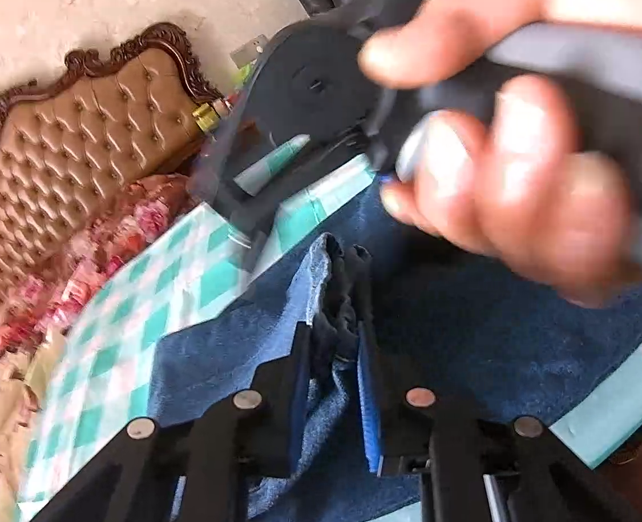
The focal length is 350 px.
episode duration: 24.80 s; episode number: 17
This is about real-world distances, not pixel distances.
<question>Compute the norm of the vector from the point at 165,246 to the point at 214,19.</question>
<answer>about 120.6 cm</answer>
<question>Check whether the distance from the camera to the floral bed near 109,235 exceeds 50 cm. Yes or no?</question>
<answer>yes</answer>
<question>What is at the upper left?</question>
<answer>It is a tufted brown headboard with a carved wooden frame.</answer>
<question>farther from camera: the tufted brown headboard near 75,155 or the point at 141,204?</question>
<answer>the tufted brown headboard near 75,155</answer>
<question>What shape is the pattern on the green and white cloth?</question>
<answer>Checked squares</answer>
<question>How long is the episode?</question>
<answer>The episode is 24.80 s long.</answer>
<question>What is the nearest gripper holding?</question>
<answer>It is holding a bunched-up fold of blue denim fabric.</answer>
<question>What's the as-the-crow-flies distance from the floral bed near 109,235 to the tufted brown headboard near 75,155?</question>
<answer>about 67.8 cm</answer>
